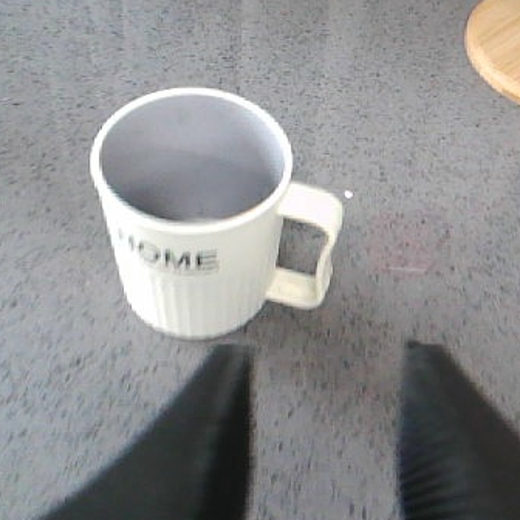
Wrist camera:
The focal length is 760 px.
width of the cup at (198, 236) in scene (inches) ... 3.3
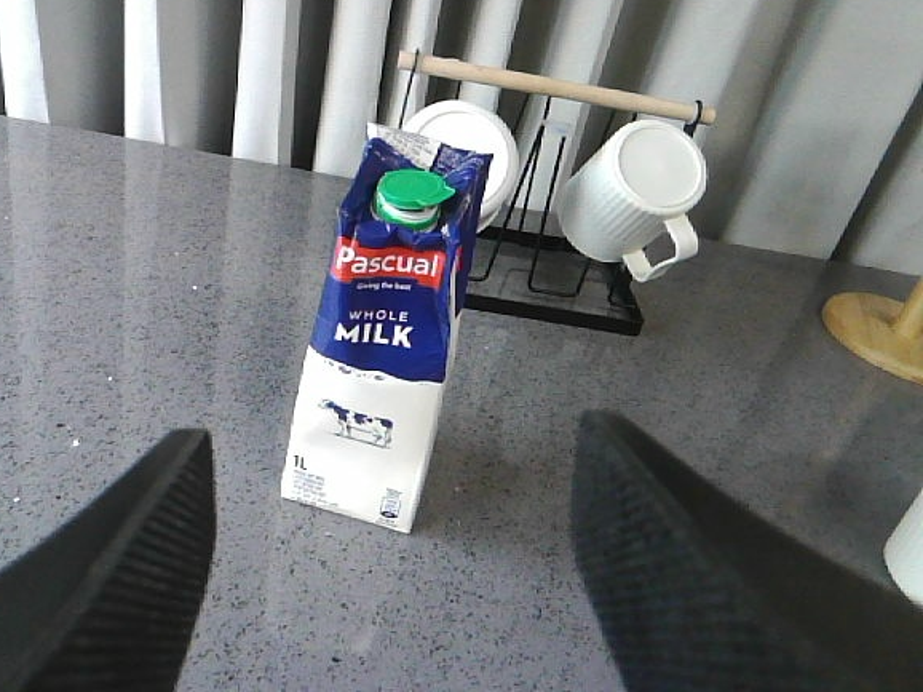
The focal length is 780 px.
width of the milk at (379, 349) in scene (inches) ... 2.5
